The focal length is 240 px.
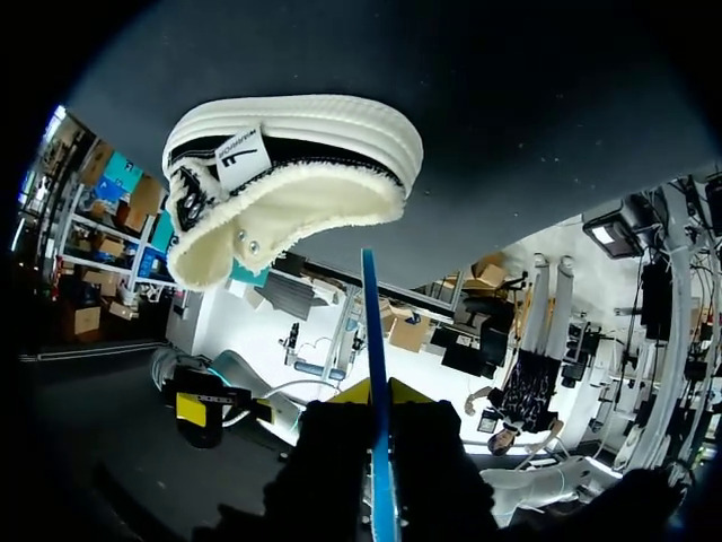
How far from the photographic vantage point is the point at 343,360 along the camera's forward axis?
1723mm

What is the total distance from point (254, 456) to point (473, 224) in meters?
4.05

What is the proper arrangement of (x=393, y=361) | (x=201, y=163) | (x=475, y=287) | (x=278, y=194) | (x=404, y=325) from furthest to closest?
(x=393, y=361)
(x=475, y=287)
(x=404, y=325)
(x=278, y=194)
(x=201, y=163)

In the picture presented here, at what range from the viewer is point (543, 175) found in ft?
0.34

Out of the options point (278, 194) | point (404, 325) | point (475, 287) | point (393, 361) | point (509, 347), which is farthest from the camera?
point (393, 361)

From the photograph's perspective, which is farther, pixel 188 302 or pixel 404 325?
pixel 188 302

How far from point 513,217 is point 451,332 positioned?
298.4 cm

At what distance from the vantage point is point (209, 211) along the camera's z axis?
0.332 feet

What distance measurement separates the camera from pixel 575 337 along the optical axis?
2.25m

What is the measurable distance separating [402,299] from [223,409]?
3.943 feet

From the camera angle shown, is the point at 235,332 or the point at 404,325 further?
the point at 235,332

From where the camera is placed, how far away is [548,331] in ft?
4.47

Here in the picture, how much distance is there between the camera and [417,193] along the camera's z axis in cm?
18.6

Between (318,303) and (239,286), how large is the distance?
4.409 feet

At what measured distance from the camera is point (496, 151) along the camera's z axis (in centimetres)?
10.6

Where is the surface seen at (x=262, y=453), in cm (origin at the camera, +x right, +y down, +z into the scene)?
(-175.2, 251.8, 266.8)

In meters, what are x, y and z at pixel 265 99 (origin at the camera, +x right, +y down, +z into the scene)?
(-0.071, -0.120, 0.102)

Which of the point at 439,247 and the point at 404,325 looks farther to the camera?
the point at 404,325

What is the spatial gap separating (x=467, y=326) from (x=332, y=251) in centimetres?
239.3

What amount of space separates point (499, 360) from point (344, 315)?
1756 mm

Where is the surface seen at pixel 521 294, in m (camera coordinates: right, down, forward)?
(1.734, 0.068, 2.468)

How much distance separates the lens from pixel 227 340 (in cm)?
335.0

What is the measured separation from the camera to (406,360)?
3185mm
